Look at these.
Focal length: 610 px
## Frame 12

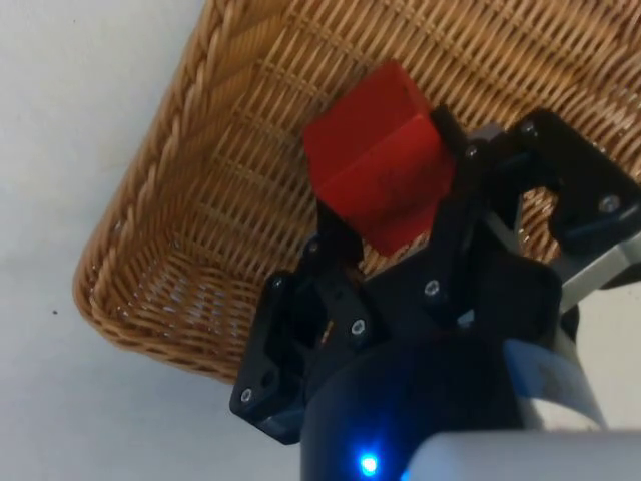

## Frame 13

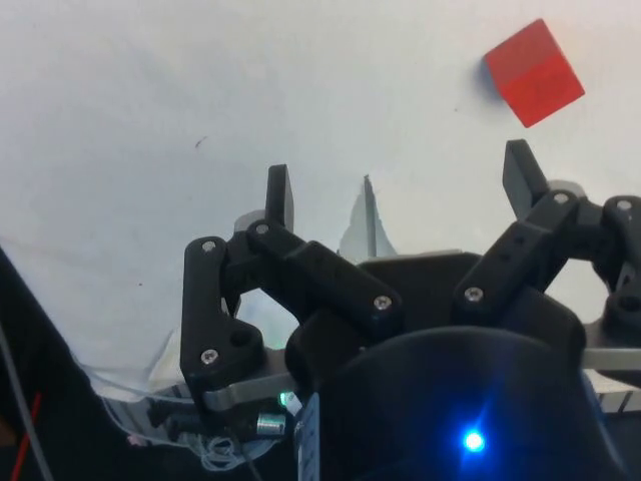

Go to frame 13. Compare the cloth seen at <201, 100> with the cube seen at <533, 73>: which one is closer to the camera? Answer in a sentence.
When the cloth seen at <201, 100> and the cube seen at <533, 73> are compared by distance to the camera, the closer is the cube.
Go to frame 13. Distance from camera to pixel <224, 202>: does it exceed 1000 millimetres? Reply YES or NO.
NO.
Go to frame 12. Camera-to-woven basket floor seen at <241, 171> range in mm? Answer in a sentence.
The woven basket floor seen at <241, 171> is at a depth of 301 millimetres.
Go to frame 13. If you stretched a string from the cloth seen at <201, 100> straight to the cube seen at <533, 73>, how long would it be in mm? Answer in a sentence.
The estimated distance from the cube seen at <533, 73> to the cloth seen at <201, 100> is 262 millimetres.
